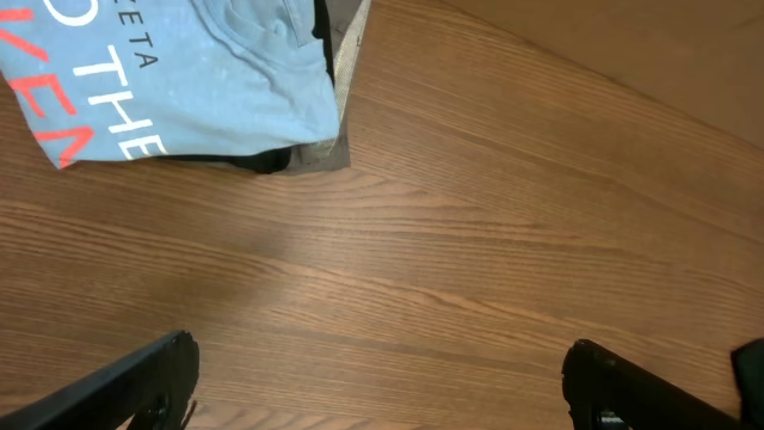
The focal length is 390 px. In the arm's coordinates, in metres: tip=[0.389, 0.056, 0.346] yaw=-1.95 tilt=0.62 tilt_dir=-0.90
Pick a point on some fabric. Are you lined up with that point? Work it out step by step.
Fabric: pixel (182, 77)
Where the gripper would land if lowered straight down: (273, 267)
Offset right in the picture ≈ -0.083 m
Offset up in the picture ≈ 0.157 m
Picture right, in the arm's axes = (cos(yaw), sin(yaw)) = (cos(-1.95), sin(-1.95)) = (-0.370, -0.929)
Picture up, in the arm's axes = (-sin(yaw), cos(yaw)) = (0.929, -0.370)
Move = offset right × picture right + offset up × picture up = -0.083 × (-0.370, -0.929) + 0.157 × (0.929, -0.370) = (0.177, 0.019) m
Target = tip + move = (0.389, 0.056) + (0.177, 0.019) = (0.566, 0.075) m
Distance to move = √(0.177² + 0.019²) = 0.178 m
Lined up (within 0.02 m)? 0.178 ≥ 0.02, so no
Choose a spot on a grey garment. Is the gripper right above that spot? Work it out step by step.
Grey garment: pixel (325, 155)
Where the gripper would land if lowered straight down: (273, 267)
Offset right in the picture ≈ 0.044 m
Offset up in the picture ≈ 0.117 m
Picture right, in the arm's axes = (cos(yaw), sin(yaw)) = (cos(-1.95), sin(-1.95)) = (-0.370, -0.929)
Picture up, in the arm's axes = (-sin(yaw), cos(yaw)) = (0.929, -0.370)
Move = offset right × picture right + offset up × picture up = 0.044 × (-0.370, -0.929) + 0.117 × (0.929, -0.370) = (0.092, -0.084) m
Target = tip + move = (0.389, 0.056) + (0.092, -0.084) = (0.481, -0.028) m
Distance to move = √(0.092² + (-0.084)²) = 0.125 m
Lined up (within 0.02 m)? 0.125 ≥ 0.02, so no
